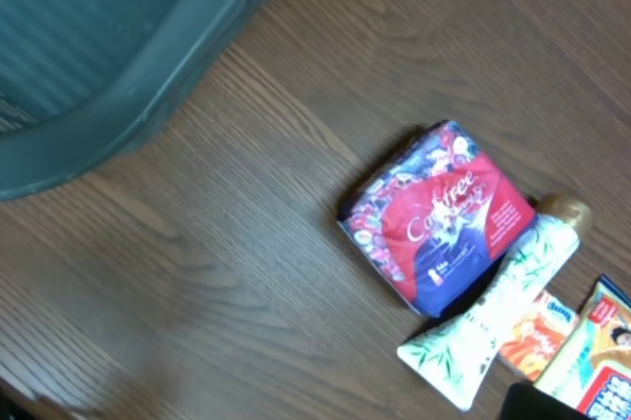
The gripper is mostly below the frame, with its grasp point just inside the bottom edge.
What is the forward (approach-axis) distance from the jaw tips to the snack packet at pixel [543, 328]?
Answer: Approx. 11.0 inches
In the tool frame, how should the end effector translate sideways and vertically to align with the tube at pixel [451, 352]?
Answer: 7.0 inches right; 7.5 inches down
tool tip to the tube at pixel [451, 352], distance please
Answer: Approx. 14.2 inches
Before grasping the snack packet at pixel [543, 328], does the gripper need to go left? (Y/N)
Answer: N
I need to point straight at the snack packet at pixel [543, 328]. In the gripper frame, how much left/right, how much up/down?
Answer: 10.7 inches right; 7.3 inches down
